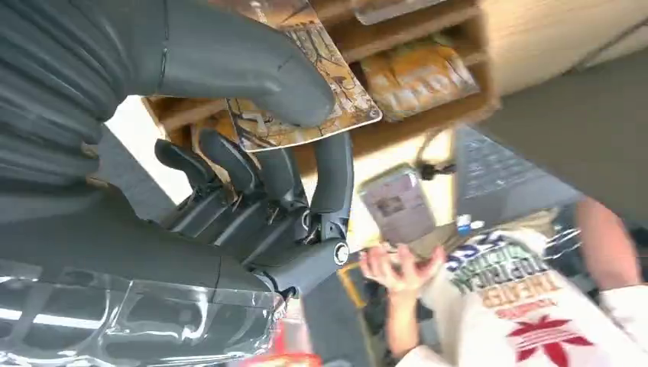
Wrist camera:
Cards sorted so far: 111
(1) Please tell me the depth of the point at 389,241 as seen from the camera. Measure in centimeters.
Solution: 55.3
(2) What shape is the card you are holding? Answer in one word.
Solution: Rectangular
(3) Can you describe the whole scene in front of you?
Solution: Your dark grey hand is holding a yellowish patterned card by its edge over a wooden box with compartments that holds more items. Beside the box there is a keyboard and a small pale rectangular item on a light surface. A person in a white shirt with printed lettering and a red design is in view, with one hand reaching toward the table.
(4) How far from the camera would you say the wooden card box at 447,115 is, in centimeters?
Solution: 24.9
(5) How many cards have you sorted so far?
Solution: 111 cards
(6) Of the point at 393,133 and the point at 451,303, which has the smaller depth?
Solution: point at 393,133
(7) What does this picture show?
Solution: A dark robotic hand holds a patterned card above a wooden box with compartments, while a person in a printed white shirt is nearby.
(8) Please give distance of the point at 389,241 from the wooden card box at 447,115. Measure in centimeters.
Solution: 33.8
